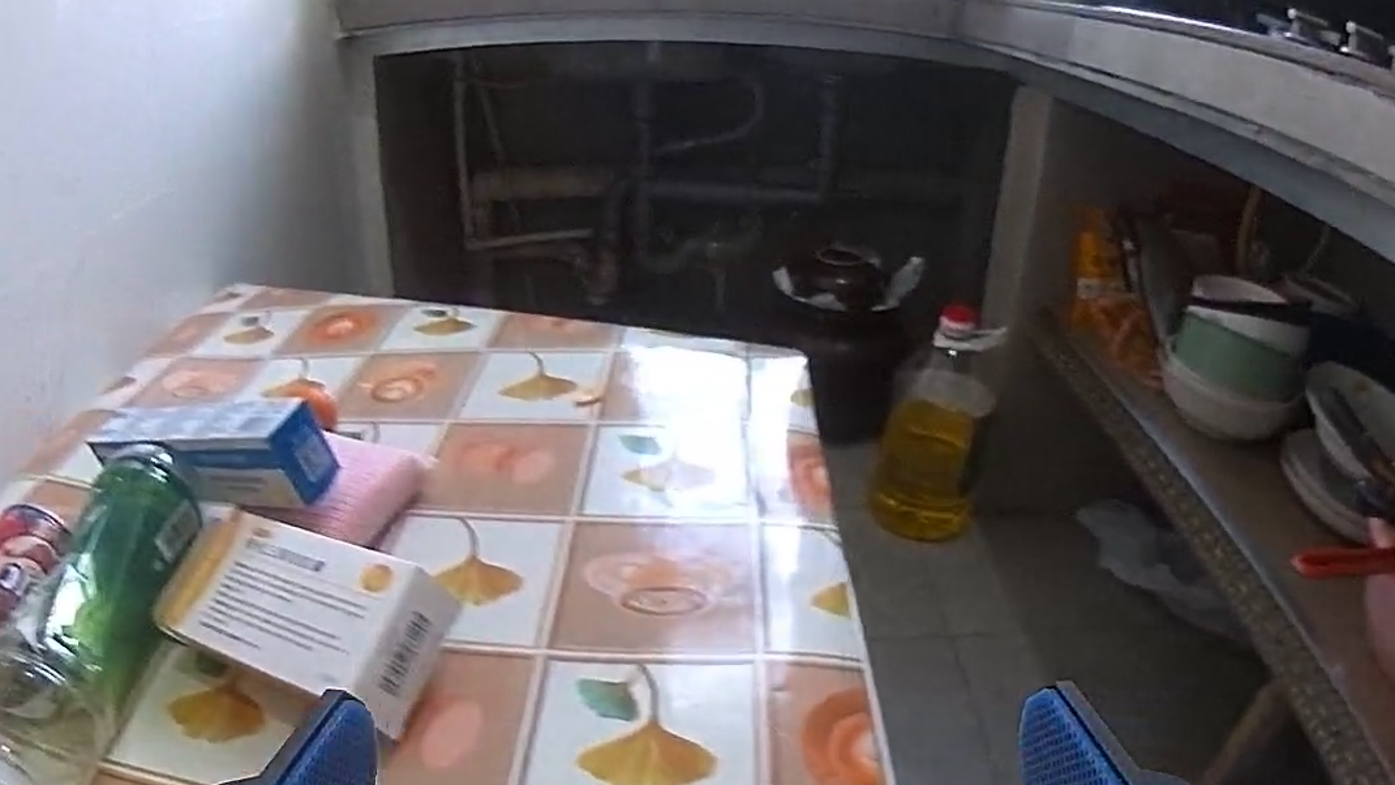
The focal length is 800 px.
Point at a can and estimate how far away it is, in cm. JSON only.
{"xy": [17, 548], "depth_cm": 28.5}
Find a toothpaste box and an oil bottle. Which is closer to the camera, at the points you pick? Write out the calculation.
Toothpaste box: at (257, 449), depth ≈ 33.6 cm
Oil bottle: at (930, 454), depth ≈ 112.3 cm
Depths: 33.6 < 112.3
Answer: toothpaste box
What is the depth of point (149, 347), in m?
0.642
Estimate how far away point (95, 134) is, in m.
0.507
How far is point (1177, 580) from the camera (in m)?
1.019
